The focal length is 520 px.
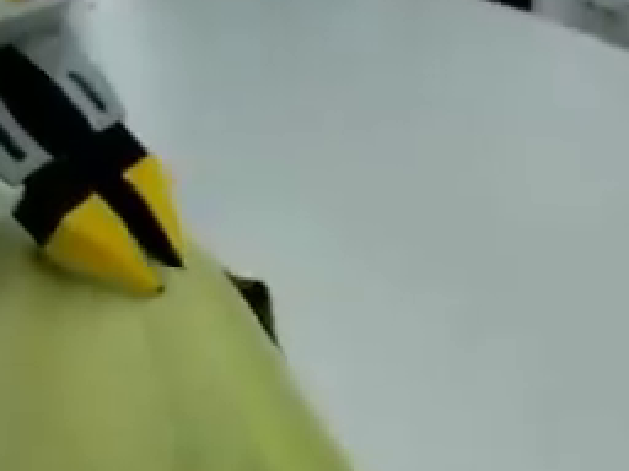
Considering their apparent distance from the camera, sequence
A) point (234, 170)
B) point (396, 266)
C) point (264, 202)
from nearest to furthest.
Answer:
point (396, 266) < point (264, 202) < point (234, 170)

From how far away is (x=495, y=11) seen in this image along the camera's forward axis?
98.7cm

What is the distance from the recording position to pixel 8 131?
17.9 cm

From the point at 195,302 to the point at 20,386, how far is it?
0.073 metres

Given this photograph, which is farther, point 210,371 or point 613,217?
point 613,217

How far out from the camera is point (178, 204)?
0.273 meters

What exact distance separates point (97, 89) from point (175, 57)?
375mm

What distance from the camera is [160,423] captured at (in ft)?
0.486

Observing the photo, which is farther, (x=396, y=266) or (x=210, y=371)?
(x=396, y=266)

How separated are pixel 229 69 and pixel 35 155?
0.345 meters

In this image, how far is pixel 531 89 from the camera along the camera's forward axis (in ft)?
1.602

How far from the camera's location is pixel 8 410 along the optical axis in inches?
5.81

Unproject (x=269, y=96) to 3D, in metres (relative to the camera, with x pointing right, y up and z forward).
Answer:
(-0.037, 0.116, 0.421)

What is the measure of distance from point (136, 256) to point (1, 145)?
0.072 metres

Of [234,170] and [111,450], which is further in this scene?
[234,170]

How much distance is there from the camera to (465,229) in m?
0.255

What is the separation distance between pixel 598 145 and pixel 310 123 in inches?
8.94

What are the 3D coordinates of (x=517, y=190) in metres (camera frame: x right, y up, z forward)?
(0.119, 0.031, 0.295)

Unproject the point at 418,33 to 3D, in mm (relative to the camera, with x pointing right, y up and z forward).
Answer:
(142, 291, 688)

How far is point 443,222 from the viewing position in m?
0.259

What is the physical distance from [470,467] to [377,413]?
35 mm

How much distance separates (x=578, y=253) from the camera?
24.2 cm

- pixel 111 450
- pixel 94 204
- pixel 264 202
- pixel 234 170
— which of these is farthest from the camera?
pixel 234 170
